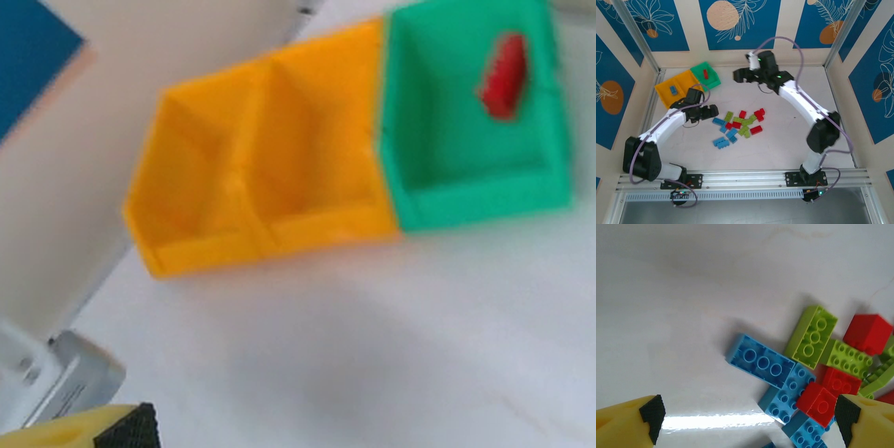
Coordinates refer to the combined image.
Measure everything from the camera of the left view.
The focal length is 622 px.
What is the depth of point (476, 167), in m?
0.475
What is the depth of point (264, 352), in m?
0.483
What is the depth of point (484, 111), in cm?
49.8
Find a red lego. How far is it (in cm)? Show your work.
Location: (505, 74)
Edges: (495, 119), (517, 33)
Apparent size = sqrt((517 - 495)^2 + (119 - 33)^2) = 89 px
Physical size ≈ 6.9 cm
Depth = focal length * physical size / apparent size = 622 * 6.9 / 89 = 48.2 cm
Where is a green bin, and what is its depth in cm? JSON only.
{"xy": [479, 186], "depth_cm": 41.4}
